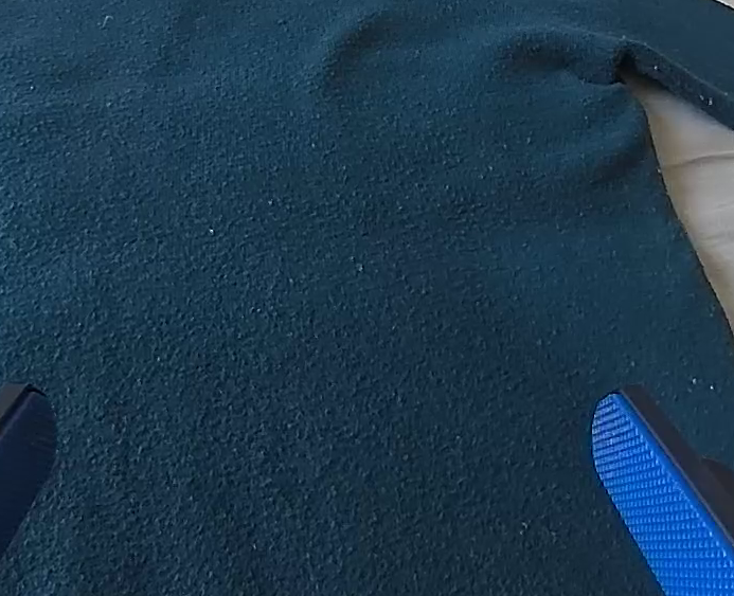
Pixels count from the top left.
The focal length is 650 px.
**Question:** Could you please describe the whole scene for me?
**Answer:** A dark teal garment with a slightly pilled, fuzzy texture fills most of the view, lying on a pale cloth-like surface that shows at the right. A few tiny light specks of lint dot the fabric. Two gripper fingers reach in from the lower left and lower right, the right one showing a bright blue textured pad.

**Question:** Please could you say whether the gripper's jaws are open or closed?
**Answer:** Open

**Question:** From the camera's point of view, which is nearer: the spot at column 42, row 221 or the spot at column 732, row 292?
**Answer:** spot at column 42, row 221

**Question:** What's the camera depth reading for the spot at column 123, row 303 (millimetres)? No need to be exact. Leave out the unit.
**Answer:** 222

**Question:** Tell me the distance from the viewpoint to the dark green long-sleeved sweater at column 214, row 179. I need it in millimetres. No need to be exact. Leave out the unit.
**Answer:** 251

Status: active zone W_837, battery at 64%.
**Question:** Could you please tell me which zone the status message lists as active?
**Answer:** W_837

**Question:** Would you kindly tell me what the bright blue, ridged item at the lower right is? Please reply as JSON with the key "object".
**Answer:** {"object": "gripper finger"}

